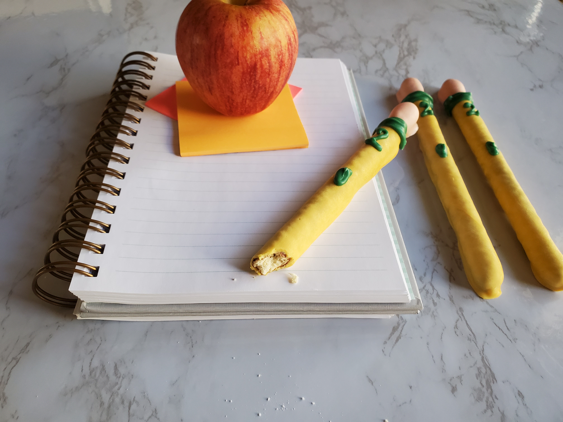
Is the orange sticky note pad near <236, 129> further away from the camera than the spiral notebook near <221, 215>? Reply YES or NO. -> YES.
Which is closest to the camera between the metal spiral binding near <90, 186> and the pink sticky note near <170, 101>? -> metal spiral binding
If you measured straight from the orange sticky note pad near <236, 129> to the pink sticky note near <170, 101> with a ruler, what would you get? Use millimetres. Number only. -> 49
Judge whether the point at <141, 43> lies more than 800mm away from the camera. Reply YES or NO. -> NO.
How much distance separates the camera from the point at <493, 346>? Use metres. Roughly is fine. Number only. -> 0.23
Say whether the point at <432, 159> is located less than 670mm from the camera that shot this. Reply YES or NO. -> YES.
